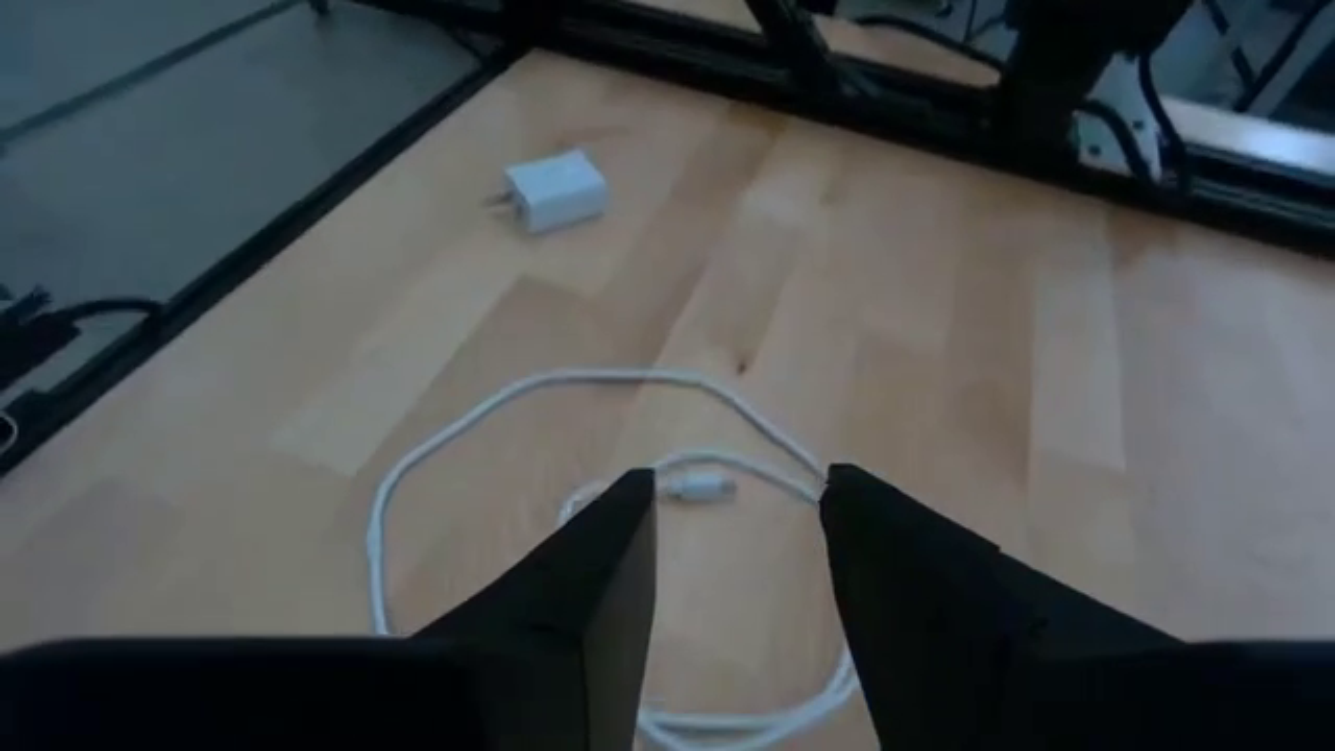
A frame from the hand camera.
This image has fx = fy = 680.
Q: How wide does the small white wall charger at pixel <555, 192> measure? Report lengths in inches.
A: 2.0 in
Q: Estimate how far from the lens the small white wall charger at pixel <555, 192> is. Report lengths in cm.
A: 35.4 cm
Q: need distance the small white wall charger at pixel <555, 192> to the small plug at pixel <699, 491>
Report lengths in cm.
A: 18.0 cm
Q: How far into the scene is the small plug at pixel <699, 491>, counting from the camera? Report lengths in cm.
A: 26.8 cm
